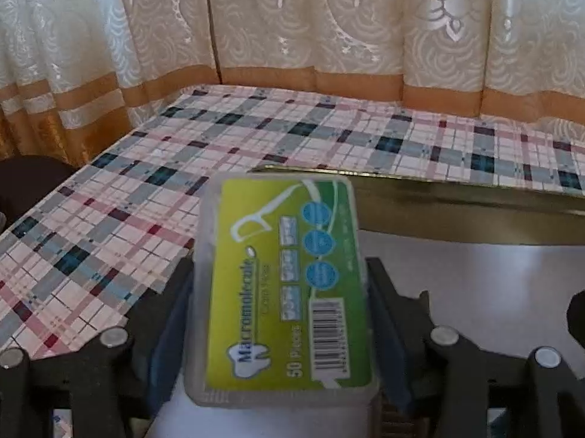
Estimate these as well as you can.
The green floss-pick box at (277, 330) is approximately 0.05 m in width.
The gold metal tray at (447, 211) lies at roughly 0.19 m from the camera.
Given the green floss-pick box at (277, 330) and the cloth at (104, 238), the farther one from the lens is the cloth.
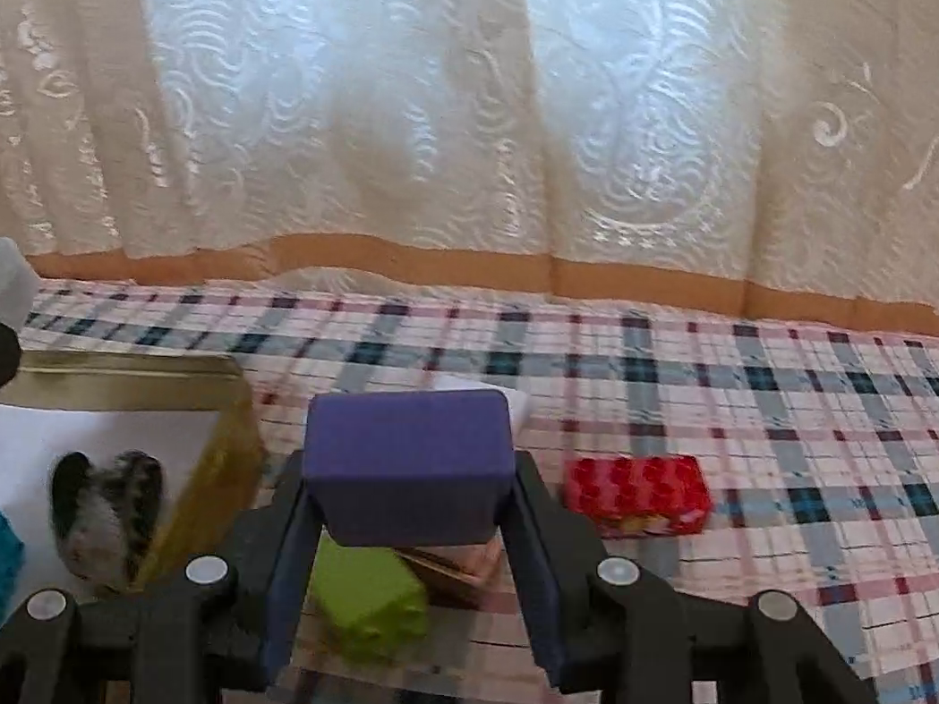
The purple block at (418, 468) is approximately 0.04 m in width.
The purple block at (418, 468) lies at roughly 0.10 m from the camera.
